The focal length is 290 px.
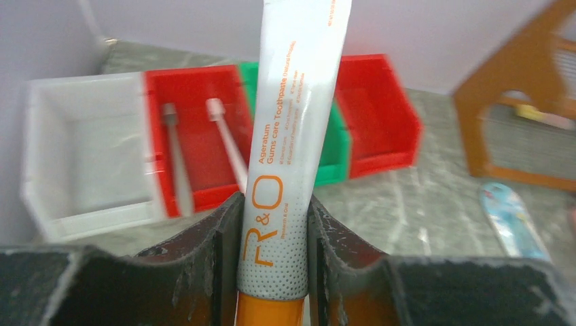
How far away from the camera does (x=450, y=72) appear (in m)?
0.529

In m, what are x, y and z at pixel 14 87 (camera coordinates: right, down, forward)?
(-0.292, -0.082, 0.310)

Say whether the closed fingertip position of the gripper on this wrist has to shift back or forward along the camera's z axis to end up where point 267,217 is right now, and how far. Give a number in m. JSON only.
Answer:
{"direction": "back", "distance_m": 0.032}

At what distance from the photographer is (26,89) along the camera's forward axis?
327 millimetres

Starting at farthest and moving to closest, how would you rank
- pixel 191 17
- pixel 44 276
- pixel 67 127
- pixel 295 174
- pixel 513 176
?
pixel 513 176 > pixel 191 17 > pixel 67 127 > pixel 295 174 > pixel 44 276

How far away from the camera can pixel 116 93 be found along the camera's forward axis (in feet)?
1.182

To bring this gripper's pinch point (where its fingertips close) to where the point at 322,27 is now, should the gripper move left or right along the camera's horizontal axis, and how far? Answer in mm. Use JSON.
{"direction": "right", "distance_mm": 21}

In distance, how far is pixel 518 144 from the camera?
55.7 cm

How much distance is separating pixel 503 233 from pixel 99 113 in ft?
2.039

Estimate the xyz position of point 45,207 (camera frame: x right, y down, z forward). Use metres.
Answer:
(-0.239, 0.042, 0.286)

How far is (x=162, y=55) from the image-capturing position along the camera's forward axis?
480 millimetres

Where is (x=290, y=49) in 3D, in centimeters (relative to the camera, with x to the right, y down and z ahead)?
(0.1, -4.9, 12.5)

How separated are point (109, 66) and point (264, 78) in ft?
1.435

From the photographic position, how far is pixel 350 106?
0.503 meters

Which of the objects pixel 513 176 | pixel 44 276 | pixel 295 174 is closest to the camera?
pixel 44 276

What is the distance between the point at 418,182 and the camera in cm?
47.5

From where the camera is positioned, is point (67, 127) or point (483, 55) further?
point (483, 55)

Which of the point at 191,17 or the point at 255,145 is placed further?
the point at 191,17

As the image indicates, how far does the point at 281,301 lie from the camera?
11.5 centimetres

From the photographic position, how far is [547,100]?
38.8cm

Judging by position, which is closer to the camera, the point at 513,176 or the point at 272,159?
the point at 272,159

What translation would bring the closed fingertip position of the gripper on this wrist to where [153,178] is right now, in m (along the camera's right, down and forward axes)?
(-0.137, -0.002, 0.162)

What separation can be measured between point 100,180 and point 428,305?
42.1 cm

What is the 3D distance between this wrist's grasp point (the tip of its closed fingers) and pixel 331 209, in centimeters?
28.7

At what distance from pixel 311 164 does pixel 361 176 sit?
0.315 metres

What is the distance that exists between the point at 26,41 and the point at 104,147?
0.139 metres

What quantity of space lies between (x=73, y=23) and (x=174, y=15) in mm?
138
